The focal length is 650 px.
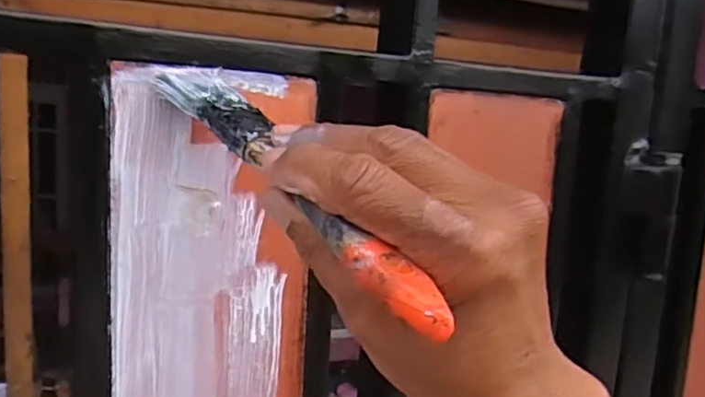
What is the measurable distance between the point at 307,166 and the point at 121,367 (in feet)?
0.496

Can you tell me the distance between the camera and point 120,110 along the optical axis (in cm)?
27.5

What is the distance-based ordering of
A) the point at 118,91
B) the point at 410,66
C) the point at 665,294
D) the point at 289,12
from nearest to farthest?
the point at 118,91 < the point at 410,66 < the point at 665,294 < the point at 289,12

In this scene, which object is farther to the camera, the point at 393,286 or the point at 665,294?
the point at 665,294

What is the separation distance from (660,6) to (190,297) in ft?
1.132

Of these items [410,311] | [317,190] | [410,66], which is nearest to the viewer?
[410,311]

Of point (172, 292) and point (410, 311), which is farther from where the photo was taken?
point (172, 292)

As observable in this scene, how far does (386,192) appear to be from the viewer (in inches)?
7.49

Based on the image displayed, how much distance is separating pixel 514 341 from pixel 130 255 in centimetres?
17.2

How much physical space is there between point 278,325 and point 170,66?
0.447 ft

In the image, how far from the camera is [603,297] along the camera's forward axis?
45.2cm

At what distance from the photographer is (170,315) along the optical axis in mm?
296

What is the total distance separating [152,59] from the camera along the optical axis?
0.282 meters

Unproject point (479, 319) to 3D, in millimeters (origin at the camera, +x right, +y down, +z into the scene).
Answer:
(36, 35, 189)

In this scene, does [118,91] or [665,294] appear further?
[665,294]

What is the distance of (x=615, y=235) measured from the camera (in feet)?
1.446

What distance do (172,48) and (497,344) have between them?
0.622 feet

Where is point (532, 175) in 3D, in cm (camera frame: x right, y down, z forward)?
(10.6, -1.3, 40.2)

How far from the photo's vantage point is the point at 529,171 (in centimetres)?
40.0

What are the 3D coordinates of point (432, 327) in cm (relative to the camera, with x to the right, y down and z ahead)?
(2.1, 3.5, 17.3)

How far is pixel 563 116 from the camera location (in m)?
0.409

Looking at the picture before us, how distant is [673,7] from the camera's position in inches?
17.53

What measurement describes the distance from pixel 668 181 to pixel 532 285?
273mm
